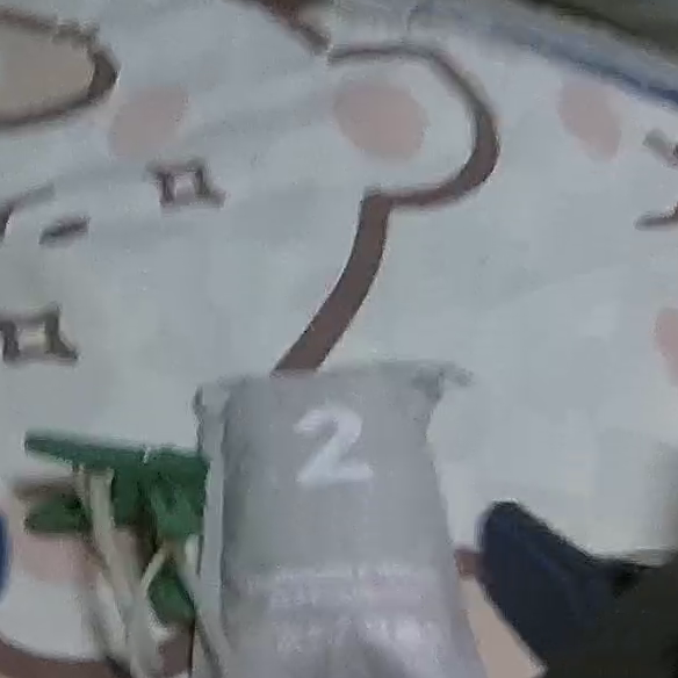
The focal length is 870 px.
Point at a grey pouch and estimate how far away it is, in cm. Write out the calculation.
Location: (332, 553)
Edge pixels: (201, 555), (458, 567)
Span in pixels = √((458 − 201)² + (567 − 555)²) = 257 px
True span ≈ 7.1 cm
Depth = focal length × true span / span in pixels = 870 × 7.1 / 257 = 24.0 cm
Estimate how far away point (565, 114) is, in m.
0.386
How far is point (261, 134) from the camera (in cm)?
38.1
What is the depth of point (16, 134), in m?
0.378
